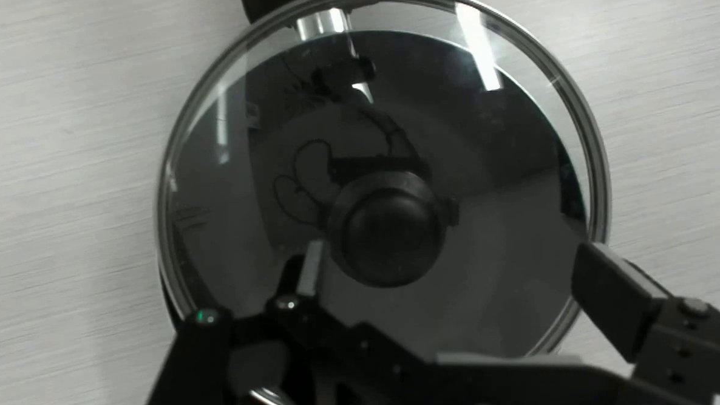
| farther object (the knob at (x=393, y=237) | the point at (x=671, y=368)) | the knob at (x=393, y=237) |
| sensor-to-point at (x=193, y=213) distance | 273 mm |
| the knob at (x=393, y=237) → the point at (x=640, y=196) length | 281 mm |
